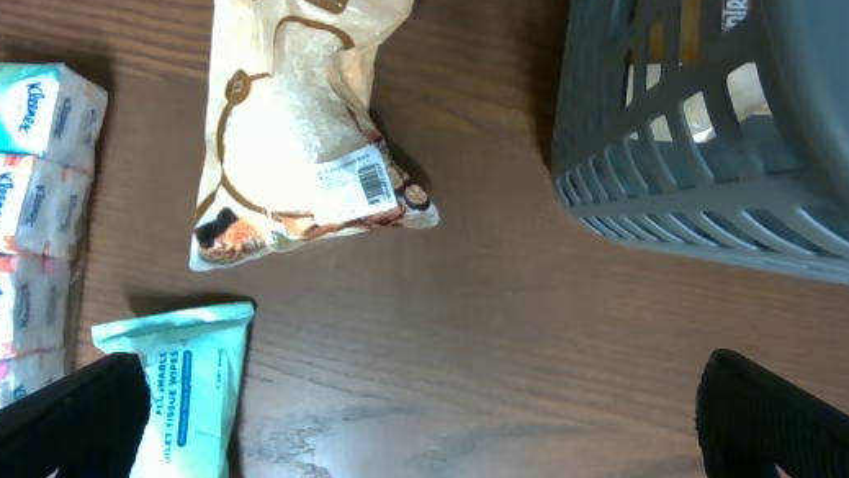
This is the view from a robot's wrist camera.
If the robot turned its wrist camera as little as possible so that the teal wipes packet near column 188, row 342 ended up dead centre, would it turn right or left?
Left.
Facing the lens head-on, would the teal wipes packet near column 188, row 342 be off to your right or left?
Right.
